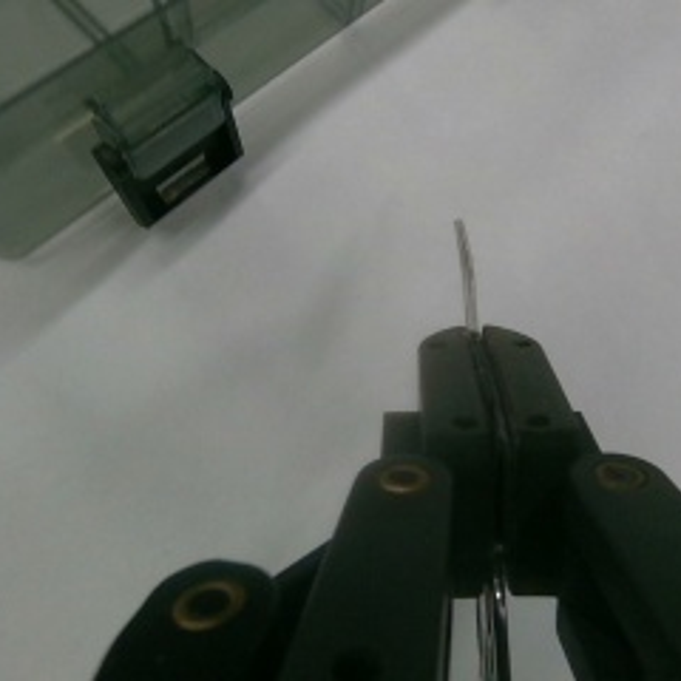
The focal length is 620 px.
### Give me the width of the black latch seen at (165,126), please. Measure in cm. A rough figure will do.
3 centimeters

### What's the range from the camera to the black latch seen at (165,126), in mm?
109 millimeters

